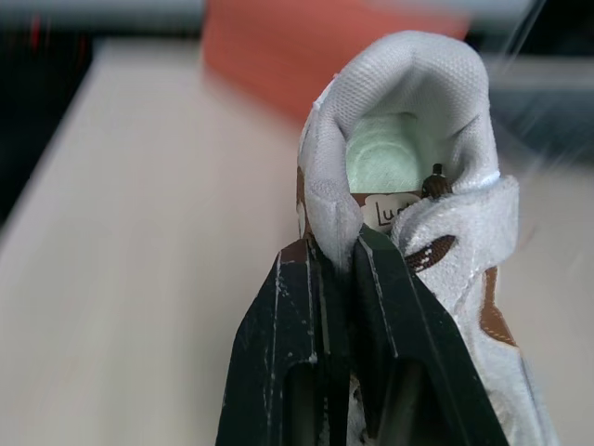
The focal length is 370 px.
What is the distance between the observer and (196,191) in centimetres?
28.8

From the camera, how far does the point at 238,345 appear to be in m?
0.06

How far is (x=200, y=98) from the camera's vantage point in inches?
15.03

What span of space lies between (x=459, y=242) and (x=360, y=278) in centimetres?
3.4

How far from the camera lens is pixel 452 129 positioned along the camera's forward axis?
0.10 meters

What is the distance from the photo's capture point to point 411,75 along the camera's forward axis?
3.56 inches

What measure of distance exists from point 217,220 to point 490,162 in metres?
0.21

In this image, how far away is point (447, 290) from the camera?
0.09 m

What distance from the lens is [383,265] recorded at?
0.07 meters

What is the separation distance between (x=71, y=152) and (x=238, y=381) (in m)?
0.33

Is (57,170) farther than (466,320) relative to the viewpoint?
Yes

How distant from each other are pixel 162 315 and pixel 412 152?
0.564 feet

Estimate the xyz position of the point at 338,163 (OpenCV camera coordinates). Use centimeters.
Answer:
(0.9, -1.3, 8.5)

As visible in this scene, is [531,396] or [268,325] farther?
[531,396]

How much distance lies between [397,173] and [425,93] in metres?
0.03

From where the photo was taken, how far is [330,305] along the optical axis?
65mm

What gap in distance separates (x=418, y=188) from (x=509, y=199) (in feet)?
0.10

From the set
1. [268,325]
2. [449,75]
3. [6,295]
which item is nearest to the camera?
[268,325]

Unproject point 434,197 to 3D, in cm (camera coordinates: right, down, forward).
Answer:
(3.7, -0.6, 10.0)

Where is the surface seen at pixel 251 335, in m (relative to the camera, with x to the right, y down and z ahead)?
(-0.008, 0.020, 0.061)

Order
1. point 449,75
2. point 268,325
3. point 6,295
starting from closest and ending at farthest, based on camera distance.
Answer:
point 268,325 < point 449,75 < point 6,295

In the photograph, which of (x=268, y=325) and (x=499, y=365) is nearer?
(x=268, y=325)

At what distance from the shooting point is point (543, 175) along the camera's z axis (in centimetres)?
33.1
